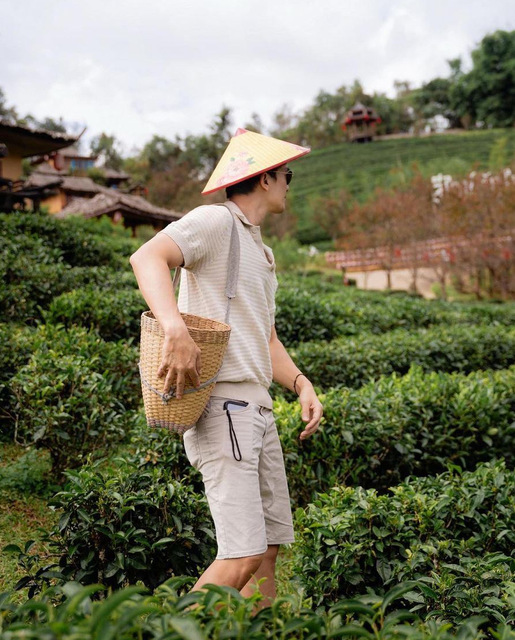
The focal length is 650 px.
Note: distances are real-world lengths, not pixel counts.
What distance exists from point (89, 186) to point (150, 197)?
911cm

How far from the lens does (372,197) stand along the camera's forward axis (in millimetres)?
30500

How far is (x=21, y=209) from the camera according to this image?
48.1 ft

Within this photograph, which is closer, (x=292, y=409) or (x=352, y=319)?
(x=292, y=409)

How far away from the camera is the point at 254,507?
6.38 ft

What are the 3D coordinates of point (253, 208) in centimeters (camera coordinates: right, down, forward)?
(-1, -39, 222)

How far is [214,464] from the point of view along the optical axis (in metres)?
1.98

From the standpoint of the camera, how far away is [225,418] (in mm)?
2011

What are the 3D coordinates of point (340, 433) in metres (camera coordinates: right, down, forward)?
(0.48, 0.65, 3.73)

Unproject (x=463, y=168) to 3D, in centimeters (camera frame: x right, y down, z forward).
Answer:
(1250, -918, 3869)

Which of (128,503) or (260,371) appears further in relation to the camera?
(128,503)

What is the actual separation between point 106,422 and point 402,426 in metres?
1.76

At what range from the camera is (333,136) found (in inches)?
2593

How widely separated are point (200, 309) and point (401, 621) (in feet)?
3.86

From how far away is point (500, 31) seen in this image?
5943 centimetres

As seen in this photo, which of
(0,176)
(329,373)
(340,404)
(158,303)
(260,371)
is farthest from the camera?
(0,176)

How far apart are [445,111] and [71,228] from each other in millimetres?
63571

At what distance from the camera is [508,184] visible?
21523 millimetres

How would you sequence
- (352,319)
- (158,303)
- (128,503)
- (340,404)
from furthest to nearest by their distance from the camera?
1. (352,319)
2. (340,404)
3. (128,503)
4. (158,303)

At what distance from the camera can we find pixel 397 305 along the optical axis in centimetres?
977

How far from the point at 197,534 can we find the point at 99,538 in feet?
1.32

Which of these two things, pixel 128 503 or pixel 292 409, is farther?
pixel 292 409

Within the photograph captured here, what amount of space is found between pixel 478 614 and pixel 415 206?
23984 mm
